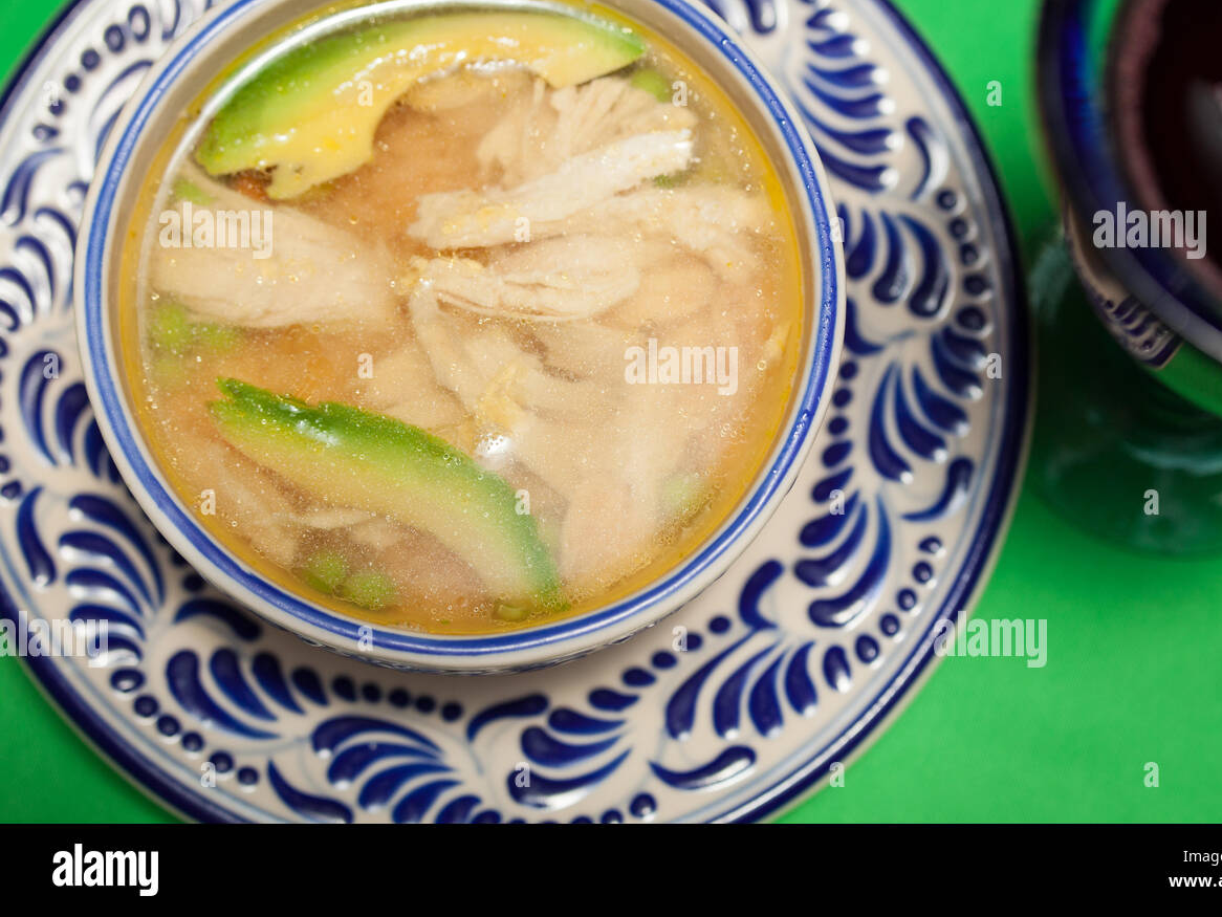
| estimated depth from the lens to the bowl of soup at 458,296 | 34.9 cm |
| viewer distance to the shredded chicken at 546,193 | 35.4 cm |
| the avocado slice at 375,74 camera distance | 35.6 cm |
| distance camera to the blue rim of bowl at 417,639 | 32.8 cm |
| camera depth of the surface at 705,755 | 37.3 cm |
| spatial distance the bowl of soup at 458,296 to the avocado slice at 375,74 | 4.6 cm |
